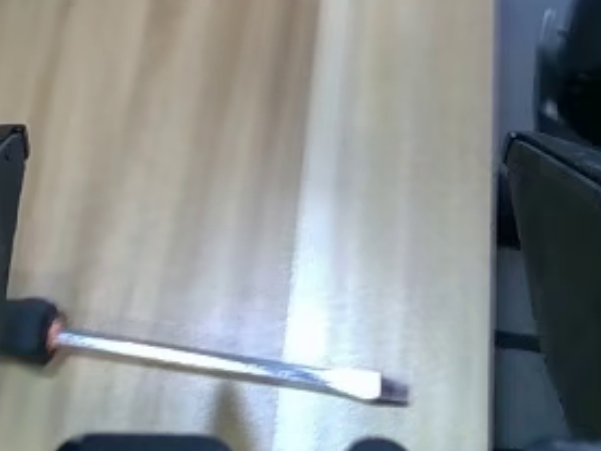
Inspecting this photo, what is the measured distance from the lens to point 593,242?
105 mm

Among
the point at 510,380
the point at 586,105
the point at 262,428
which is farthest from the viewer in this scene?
the point at 510,380

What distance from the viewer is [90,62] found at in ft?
0.884

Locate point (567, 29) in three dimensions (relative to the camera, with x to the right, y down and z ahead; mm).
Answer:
(154, -115, 506)

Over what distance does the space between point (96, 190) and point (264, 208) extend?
2.03 inches

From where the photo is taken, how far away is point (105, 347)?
0.239 metres

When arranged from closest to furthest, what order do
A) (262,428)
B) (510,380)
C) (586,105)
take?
1. (262,428)
2. (586,105)
3. (510,380)

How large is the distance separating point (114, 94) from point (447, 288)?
0.117 meters

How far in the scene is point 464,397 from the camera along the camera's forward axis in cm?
22.7

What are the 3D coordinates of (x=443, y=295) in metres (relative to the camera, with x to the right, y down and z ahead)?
(0.037, 0.018, 0.236)

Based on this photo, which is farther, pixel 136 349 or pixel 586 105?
pixel 586 105

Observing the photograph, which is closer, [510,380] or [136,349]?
[136,349]

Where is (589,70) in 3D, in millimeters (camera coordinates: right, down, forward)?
(158, -87, 486)

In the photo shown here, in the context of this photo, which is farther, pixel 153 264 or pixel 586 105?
pixel 586 105

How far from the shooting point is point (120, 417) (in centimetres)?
23.3

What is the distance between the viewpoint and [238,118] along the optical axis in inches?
10.16

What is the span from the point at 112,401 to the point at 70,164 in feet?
0.239

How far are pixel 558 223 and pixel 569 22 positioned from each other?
0.423 metres

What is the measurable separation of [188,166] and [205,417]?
0.236 ft

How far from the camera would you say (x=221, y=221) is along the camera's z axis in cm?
24.8

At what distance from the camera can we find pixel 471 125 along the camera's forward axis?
251 millimetres

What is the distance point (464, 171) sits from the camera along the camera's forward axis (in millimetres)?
246

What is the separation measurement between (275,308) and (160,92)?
7.8cm
